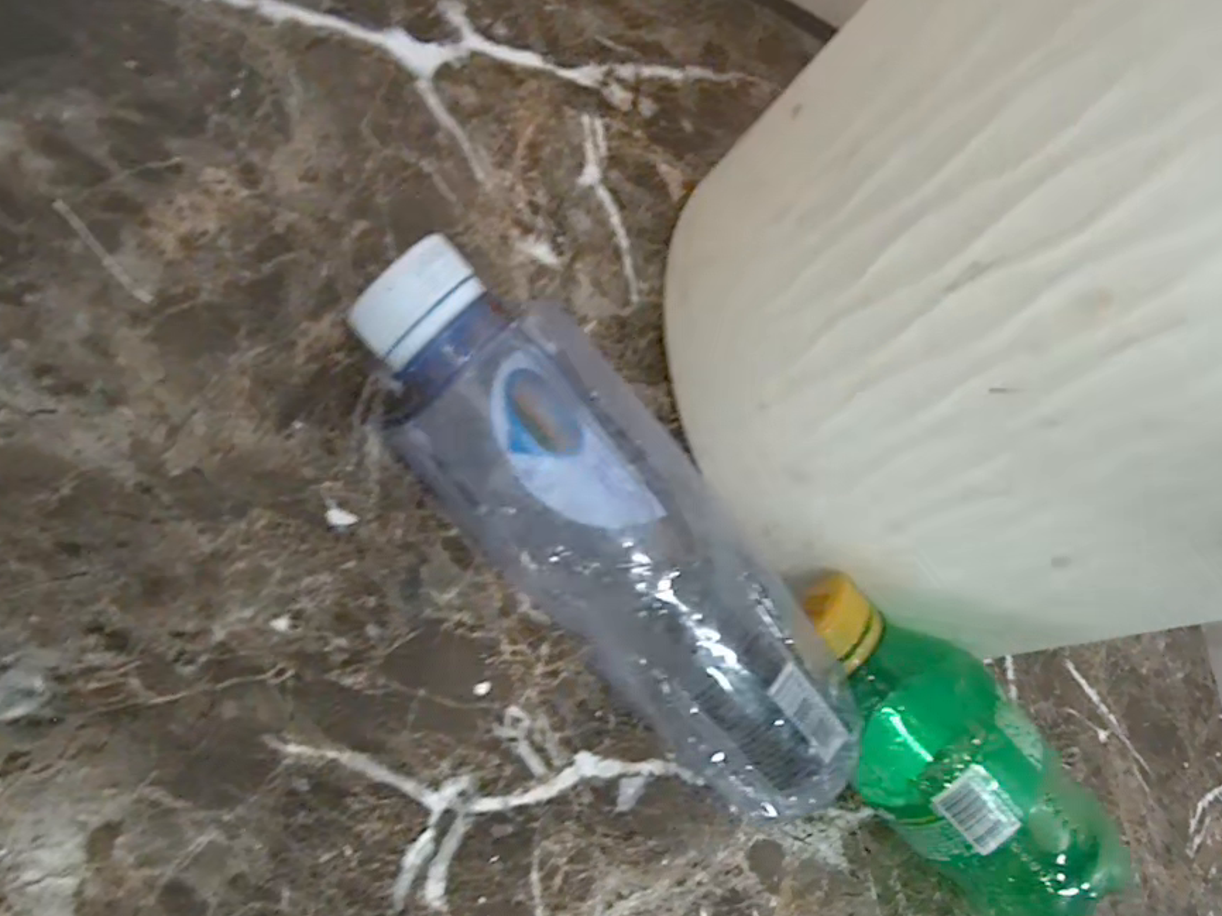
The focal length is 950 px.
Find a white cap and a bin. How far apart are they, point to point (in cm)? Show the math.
White cap: pixel (421, 304), depth ≈ 23.4 cm
Bin: pixel (1140, 318), depth ≈ 21.9 cm
Difference across the image ≈ 17.1 cm
Depth difference = 23.4 - 21.9 = 1.5 cm
Straight-line distance = sqrt(difference across the image^2 + depth difference^2) = sqrt(17.1^2 + 1.5^2) = 17.2 cm
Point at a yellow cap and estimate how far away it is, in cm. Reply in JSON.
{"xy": [841, 620], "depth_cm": 30.5}
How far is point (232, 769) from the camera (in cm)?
21.7
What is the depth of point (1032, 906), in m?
0.339
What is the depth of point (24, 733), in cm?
19.4
